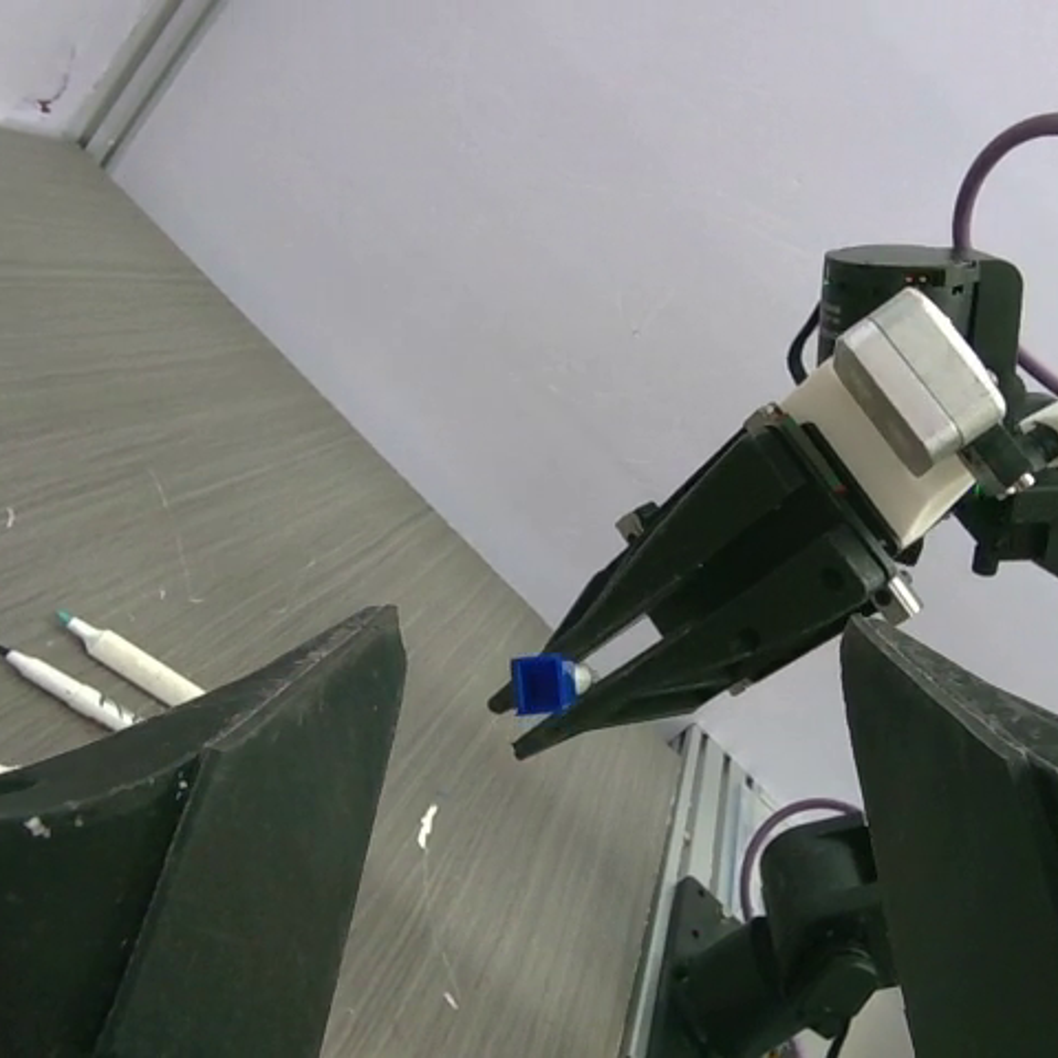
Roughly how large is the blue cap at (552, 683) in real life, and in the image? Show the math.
True span ≈ 1.4 cm
Edges: (514, 686), (574, 682)
Span in the image = √((574 - 514)² + (686 - 682)²) = 60 px
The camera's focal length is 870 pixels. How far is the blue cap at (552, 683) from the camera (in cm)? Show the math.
Depth = focal length × true span / span in the image = 870 × 1.4 / 60 = 20.3 cm
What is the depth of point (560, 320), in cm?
72.0
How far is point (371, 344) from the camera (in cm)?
74.6
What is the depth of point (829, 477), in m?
0.26
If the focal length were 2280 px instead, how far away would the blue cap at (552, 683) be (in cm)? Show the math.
Depth = focal length × true span / span in the image = 2280 × 1.4 / 60 = 53.2 cm
